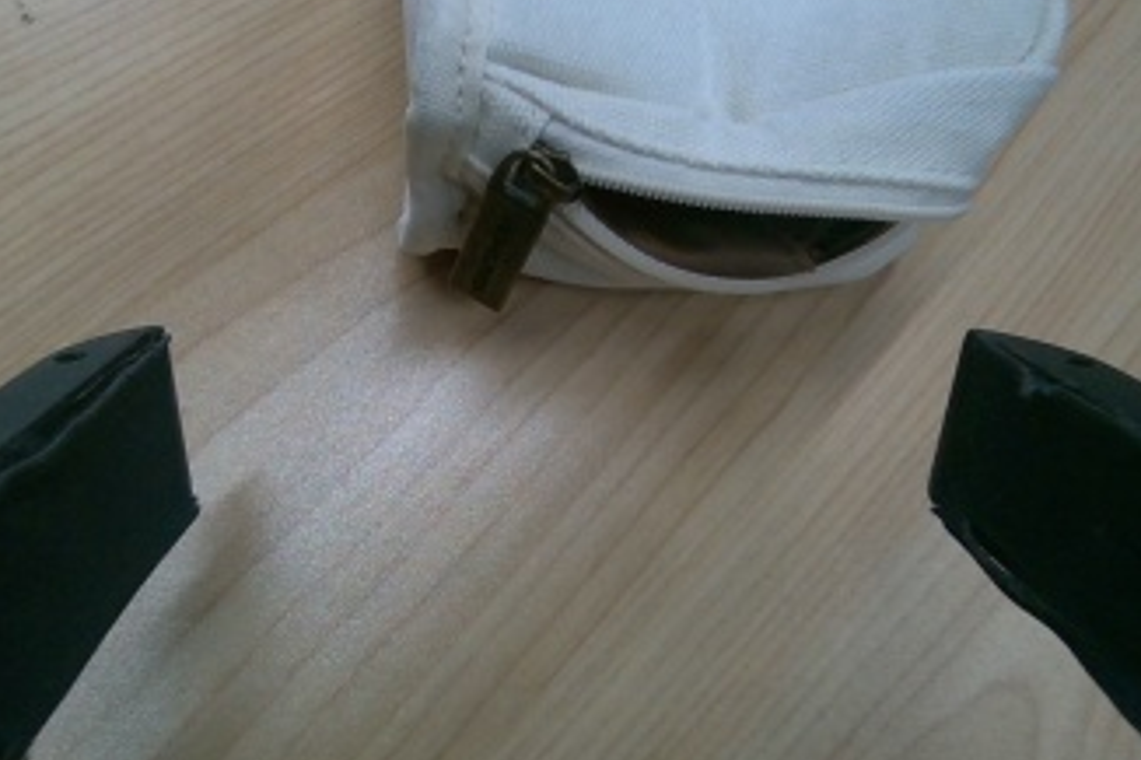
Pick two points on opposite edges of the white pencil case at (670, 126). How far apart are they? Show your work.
Physical size ~ 8.6 cm
Endpoints: (407, 126), (1016, 126)
Size in the image = 1016 - 407 = 609 px
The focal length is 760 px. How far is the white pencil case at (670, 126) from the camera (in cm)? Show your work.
Depth = focal length * physical size / size in the image = 760 * 8.6 / 609 = 10.7 cm
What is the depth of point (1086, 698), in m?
0.119
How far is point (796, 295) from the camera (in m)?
0.144
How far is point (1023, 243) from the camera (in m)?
0.157
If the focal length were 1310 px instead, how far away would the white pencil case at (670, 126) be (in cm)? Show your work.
Depth = focal length * physical size / size in the image = 1310 * 8.6 / 609 = 18.5 cm
